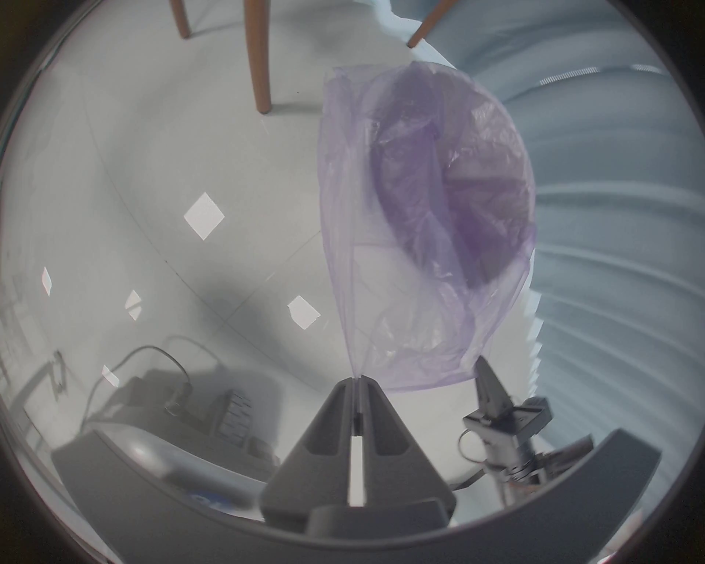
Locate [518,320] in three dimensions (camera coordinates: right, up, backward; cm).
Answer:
(69.3, -16.1, -62.7)

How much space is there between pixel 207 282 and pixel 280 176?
23.5 centimetres

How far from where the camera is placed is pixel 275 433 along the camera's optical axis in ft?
1.397

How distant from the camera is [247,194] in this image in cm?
28.8

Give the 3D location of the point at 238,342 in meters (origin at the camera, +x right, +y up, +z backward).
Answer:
(-0.233, -0.122, -0.343)

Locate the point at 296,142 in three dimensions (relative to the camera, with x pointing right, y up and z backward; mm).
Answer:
(-101, 251, -287)

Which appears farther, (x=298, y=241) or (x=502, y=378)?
(x=502, y=378)

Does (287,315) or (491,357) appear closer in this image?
(287,315)

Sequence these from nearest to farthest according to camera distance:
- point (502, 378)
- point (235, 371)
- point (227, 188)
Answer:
point (227, 188) → point (235, 371) → point (502, 378)

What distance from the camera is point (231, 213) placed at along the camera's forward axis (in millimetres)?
289

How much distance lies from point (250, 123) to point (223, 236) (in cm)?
21.4

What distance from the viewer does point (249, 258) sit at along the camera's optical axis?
0.316 meters

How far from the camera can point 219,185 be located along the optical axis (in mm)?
269

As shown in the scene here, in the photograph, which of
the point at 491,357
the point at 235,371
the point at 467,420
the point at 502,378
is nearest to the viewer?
the point at 467,420

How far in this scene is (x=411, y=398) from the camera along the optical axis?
53.3cm

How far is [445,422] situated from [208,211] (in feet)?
3.475

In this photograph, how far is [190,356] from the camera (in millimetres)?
319

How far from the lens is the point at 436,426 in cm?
64.6

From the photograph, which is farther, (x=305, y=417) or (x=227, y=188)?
(x=305, y=417)

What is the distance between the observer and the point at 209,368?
1.104 ft

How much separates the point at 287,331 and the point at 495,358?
0.804m

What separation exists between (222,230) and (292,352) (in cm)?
27.8

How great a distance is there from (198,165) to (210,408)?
1.647 feet
